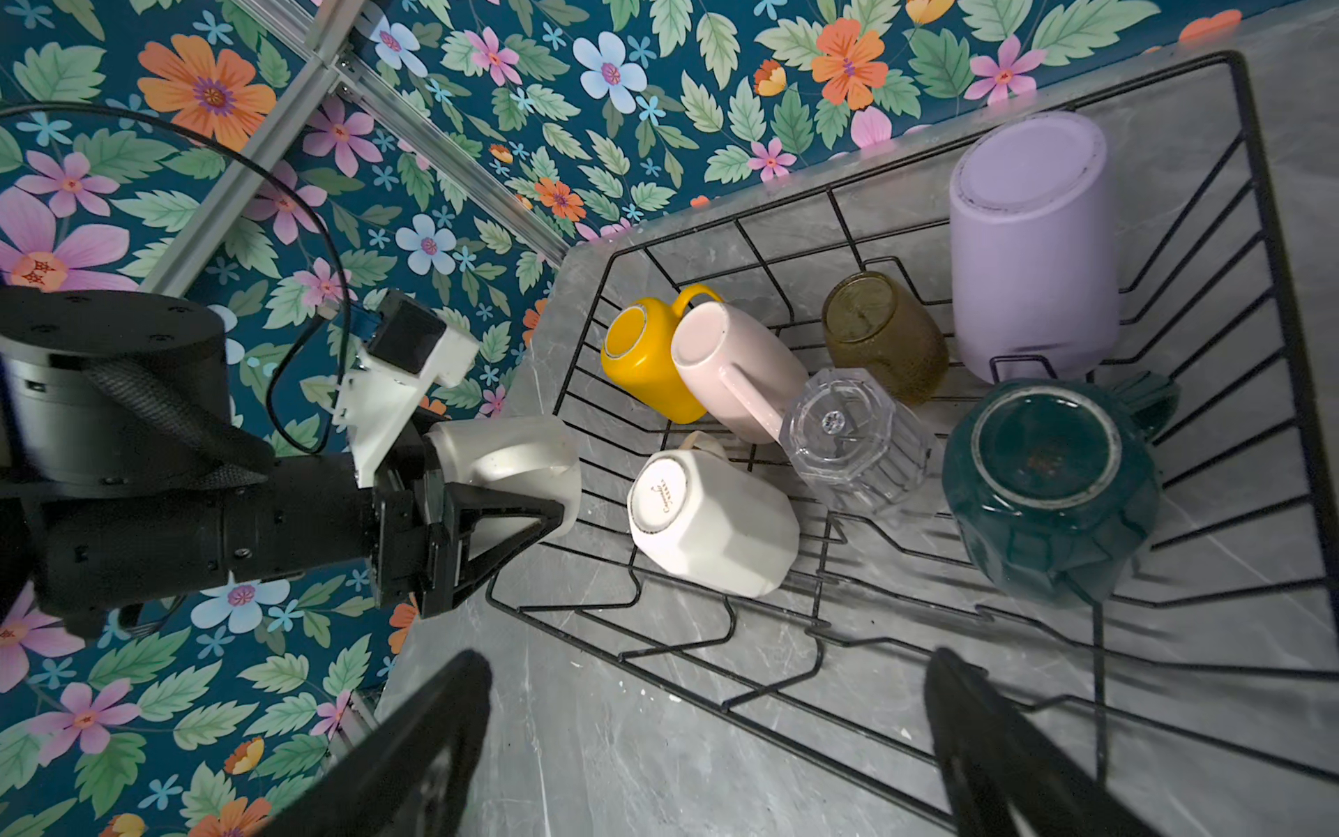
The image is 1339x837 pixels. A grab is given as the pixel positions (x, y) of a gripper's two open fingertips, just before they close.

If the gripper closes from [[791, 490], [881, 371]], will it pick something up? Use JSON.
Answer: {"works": true}

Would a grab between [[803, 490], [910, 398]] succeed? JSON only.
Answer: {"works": true}

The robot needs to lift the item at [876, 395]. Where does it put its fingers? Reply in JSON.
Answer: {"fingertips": [[803, 504], [915, 393]]}

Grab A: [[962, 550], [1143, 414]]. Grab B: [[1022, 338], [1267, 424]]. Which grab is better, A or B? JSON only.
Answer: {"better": "A", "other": "misses"}

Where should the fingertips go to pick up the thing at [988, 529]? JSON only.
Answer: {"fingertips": [[924, 497], [1186, 466]]}

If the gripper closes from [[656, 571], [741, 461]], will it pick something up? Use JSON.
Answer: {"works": true}

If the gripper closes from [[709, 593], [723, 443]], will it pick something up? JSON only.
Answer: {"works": true}

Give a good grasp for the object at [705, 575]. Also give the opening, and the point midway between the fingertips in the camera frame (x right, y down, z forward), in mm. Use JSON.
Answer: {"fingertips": [[667, 586], [723, 446]], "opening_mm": 90, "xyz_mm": [-3, 67, 301]}

